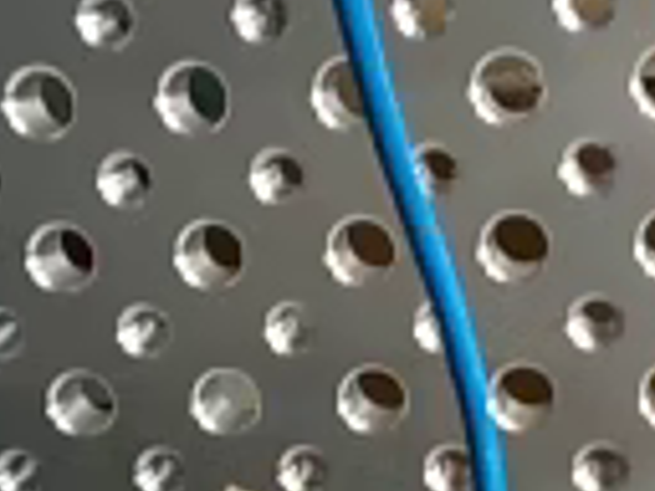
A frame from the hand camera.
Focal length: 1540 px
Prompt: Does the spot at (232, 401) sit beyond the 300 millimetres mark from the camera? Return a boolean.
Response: False

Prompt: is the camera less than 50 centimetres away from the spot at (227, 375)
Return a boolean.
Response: True

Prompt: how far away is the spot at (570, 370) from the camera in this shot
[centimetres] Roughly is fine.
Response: Looks like 20 centimetres.

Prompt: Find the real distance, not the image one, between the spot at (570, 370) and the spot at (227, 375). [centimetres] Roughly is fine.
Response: approx 5 centimetres

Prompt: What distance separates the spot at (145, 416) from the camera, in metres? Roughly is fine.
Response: Depth: 0.21 metres.

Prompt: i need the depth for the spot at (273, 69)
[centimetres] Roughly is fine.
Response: 20 centimetres from the camera.

